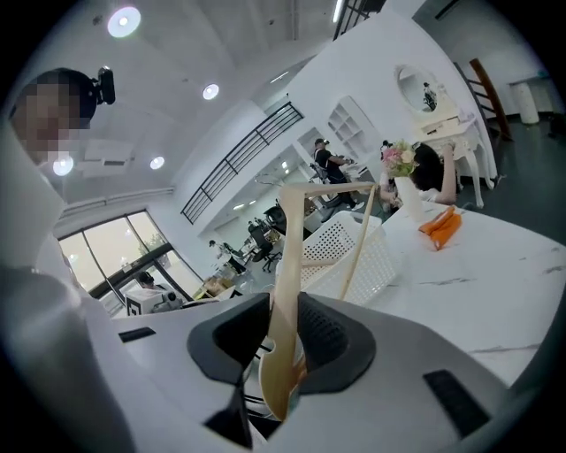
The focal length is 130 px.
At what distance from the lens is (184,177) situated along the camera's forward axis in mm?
4340

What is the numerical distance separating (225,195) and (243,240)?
1.914 meters

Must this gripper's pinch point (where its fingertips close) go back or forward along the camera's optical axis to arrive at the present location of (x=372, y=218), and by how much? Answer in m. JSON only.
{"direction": "forward", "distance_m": 0.220}

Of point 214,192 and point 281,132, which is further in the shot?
point 214,192

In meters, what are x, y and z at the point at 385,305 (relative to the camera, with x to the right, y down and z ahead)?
(0.291, 0.223, 0.300)

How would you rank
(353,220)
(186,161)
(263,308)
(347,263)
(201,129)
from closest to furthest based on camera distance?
(263,308), (347,263), (353,220), (201,129), (186,161)

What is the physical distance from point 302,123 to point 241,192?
3184mm

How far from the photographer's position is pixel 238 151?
409.9 cm

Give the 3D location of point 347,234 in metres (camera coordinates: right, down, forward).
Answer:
(0.269, 0.027, 0.539)

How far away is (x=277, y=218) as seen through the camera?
4.587 feet

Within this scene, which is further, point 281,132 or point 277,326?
point 281,132

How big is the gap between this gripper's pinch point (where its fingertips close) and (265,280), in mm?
3060

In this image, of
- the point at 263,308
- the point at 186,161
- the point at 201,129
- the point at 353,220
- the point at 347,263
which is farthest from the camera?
the point at 186,161

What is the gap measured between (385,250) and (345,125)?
9.716ft

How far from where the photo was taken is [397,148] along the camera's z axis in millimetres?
318

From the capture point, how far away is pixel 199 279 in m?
4.347

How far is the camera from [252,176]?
4.343 m

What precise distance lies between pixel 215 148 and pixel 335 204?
444.9 centimetres

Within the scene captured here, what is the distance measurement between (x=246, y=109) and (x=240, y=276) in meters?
5.790

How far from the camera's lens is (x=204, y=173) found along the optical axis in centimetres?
429.5

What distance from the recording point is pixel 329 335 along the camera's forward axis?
0.066 m

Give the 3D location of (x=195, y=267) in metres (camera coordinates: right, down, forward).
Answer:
(-3.269, 1.455, 4.357)

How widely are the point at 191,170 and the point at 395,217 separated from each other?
589.5 cm

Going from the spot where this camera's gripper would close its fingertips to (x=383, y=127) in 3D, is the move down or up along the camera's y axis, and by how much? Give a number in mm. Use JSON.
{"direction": "up", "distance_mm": 1695}

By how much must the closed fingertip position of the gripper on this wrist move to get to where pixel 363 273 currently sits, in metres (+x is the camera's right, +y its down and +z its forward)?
(0.215, 0.067, 0.207)

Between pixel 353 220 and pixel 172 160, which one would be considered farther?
pixel 172 160

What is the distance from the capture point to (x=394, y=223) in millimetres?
510
